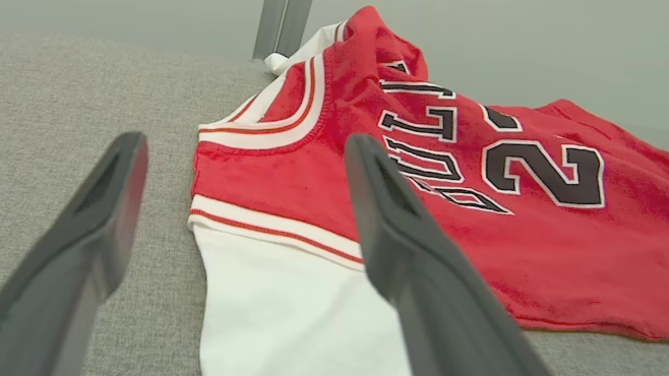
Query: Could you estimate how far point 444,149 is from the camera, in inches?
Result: 14.9 inches.
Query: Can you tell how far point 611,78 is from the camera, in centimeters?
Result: 94.4 centimeters.
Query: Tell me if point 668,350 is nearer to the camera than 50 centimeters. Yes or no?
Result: Yes.
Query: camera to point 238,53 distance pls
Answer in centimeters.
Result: 77.2 centimeters.
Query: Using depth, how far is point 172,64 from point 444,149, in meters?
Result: 0.236 meters.
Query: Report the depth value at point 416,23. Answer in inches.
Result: 31.7 inches.
